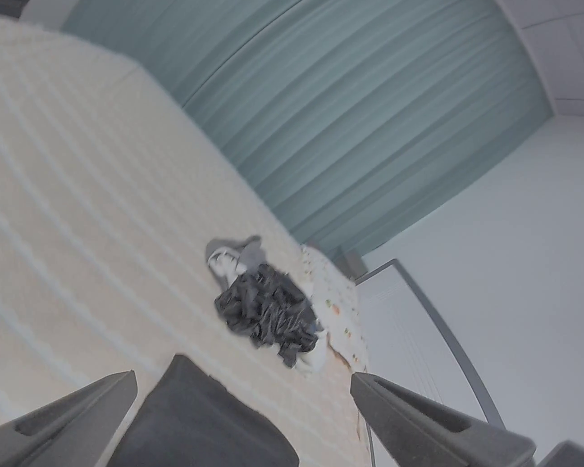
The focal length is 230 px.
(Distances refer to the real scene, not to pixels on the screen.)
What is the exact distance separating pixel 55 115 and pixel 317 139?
1.427 m

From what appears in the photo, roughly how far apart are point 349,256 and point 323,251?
198mm

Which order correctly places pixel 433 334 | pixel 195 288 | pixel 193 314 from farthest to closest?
pixel 433 334, pixel 195 288, pixel 193 314

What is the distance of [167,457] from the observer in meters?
0.171

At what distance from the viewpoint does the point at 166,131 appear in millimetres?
803

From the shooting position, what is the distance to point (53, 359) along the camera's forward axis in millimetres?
148

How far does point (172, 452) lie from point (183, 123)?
4.080 ft

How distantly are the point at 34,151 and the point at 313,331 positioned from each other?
2.392ft

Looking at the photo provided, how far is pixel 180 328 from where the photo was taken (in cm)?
34.5

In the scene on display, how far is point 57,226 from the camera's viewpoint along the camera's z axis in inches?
9.46

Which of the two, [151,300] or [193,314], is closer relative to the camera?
[151,300]

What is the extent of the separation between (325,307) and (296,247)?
1.599 feet

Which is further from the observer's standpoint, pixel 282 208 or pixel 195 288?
pixel 282 208

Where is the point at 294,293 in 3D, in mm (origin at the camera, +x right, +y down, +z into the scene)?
(10, 149, 574)

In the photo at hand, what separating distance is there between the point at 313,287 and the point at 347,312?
0.191 meters

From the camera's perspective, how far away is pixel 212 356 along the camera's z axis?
36.7 centimetres

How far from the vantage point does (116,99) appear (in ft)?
2.011

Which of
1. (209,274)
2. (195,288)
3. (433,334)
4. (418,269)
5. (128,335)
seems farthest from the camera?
(418,269)

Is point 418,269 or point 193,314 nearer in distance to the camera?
point 193,314

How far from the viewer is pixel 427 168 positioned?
1.597m

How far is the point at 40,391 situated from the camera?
0.375 ft

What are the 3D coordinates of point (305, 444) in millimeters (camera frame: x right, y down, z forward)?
(55, 472, 411)

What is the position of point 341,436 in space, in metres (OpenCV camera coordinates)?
(0.183, 0.597, 0.558)
